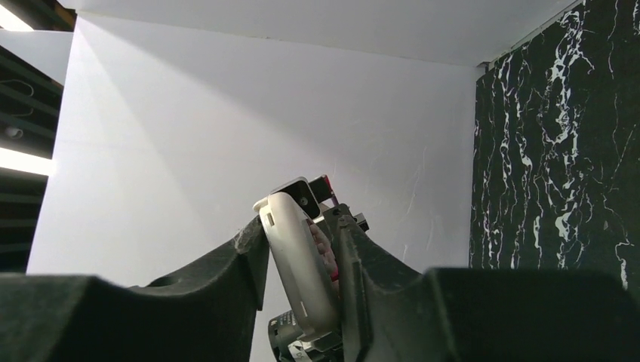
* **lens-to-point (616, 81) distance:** 43 cm
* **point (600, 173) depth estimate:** 44 cm
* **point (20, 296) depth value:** 3 cm
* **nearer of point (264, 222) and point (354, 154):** Point (264, 222)
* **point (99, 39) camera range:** 73 cm
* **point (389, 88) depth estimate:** 78 cm
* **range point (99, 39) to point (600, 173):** 98 cm
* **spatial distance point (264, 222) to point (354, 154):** 65 cm
